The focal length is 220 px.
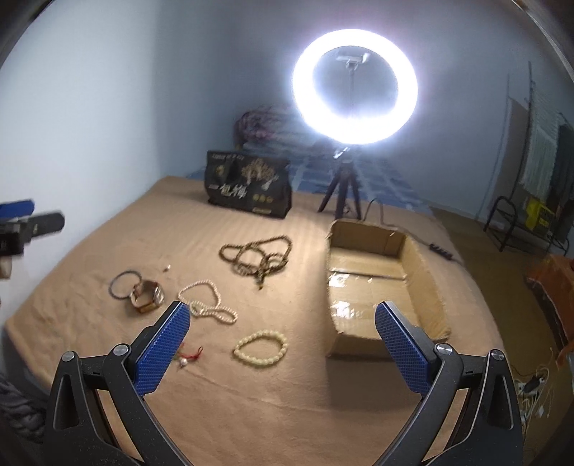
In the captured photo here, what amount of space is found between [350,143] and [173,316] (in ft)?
1.527

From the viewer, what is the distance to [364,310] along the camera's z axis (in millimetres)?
311

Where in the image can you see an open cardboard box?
(423, 280)

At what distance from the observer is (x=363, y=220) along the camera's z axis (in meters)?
0.572

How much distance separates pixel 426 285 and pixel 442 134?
171.6cm

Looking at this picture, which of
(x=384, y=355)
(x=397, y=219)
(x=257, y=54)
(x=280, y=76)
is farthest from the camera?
(x=280, y=76)

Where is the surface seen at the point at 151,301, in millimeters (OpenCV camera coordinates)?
(-201, 97, 285)

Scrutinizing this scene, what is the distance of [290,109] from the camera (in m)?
1.070

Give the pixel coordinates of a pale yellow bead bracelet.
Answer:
(260, 347)

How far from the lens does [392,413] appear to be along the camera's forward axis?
7.01 inches

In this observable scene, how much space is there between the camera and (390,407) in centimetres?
18.5

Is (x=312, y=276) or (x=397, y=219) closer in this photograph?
(x=312, y=276)

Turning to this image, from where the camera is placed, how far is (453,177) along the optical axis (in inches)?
57.07

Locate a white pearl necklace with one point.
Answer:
(208, 303)

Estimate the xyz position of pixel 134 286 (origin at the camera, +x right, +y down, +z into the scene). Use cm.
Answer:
(-24.8, 8.0, 30.3)

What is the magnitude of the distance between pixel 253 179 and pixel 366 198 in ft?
1.390

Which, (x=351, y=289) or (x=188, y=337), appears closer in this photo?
(x=188, y=337)

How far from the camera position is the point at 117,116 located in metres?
0.417

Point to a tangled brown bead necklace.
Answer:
[257, 258]

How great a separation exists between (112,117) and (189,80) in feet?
1.330

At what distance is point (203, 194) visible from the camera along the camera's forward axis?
2.104 ft
